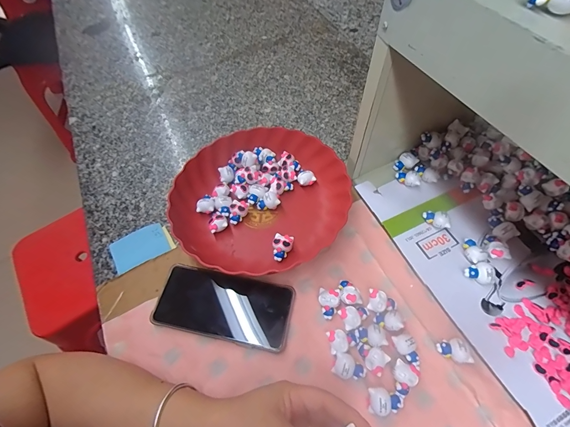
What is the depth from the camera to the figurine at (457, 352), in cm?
33.9
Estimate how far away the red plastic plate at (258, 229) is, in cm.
43.9
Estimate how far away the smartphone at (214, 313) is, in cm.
37.0
